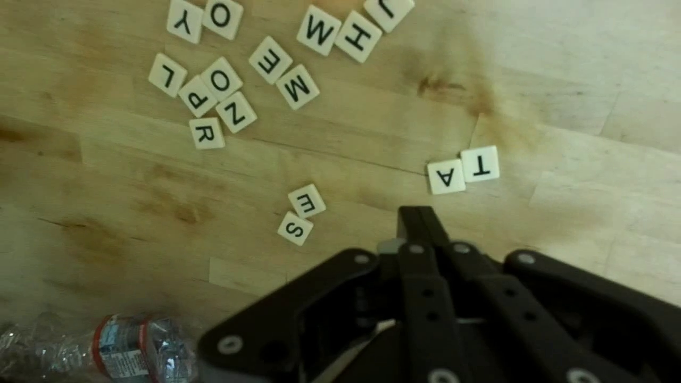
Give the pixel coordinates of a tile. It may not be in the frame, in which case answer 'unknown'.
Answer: (447,176)
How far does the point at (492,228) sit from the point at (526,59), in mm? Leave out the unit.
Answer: 96
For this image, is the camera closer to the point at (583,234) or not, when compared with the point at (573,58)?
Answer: Nope.
